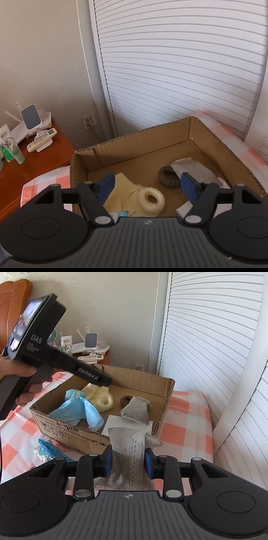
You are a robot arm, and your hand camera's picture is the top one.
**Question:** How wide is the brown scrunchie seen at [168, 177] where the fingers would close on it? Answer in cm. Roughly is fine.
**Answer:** 3

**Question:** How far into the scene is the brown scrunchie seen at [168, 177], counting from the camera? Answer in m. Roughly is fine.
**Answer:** 0.25

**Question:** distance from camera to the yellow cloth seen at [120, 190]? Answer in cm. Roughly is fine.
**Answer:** 25

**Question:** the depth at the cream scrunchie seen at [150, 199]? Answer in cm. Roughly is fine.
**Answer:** 24

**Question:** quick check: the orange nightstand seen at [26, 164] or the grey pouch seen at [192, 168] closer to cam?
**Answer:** grey pouch

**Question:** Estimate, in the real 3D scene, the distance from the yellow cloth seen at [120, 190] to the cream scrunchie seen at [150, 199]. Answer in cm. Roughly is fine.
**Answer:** 5

